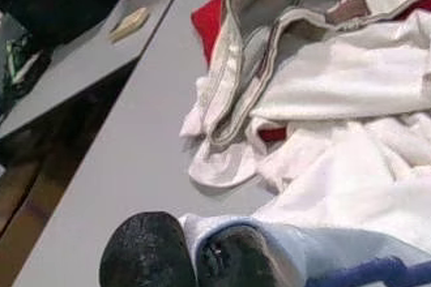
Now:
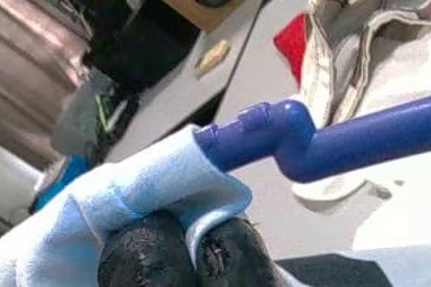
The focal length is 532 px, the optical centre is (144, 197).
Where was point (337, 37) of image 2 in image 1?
[249, 25]
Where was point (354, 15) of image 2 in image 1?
[268, 6]
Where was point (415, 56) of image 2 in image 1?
[318, 58]
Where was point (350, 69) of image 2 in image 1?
[257, 61]
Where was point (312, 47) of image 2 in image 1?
[225, 32]
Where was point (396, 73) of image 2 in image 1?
[298, 72]
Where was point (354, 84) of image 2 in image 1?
[259, 75]
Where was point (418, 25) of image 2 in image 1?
[324, 28]
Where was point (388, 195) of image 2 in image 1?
[276, 190]
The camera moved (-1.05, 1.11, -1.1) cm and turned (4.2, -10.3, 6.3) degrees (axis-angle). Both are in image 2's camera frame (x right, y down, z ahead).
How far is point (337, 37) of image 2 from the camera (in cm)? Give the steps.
Same point in image 1: (249, 25)
Lens distortion: small
Corrected for the turn = (249, 25) rotated by (-4.2, 10.3, -6.3) degrees = (331, 44)
Shift in y = 44 − 37 = 7 px, too small to triangulate
Depth by eye ≈ 52.0 cm
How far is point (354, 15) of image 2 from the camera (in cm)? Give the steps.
Same point in image 1: (268, 6)
Lens distortion: small
Corrected for the turn = (268, 6) rotated by (-4.2, 10.3, -6.3) degrees = (349, 22)
Shift in y = 22 − 15 = 7 px, too small to triangulate
Depth by eye ≈ 50.6 cm
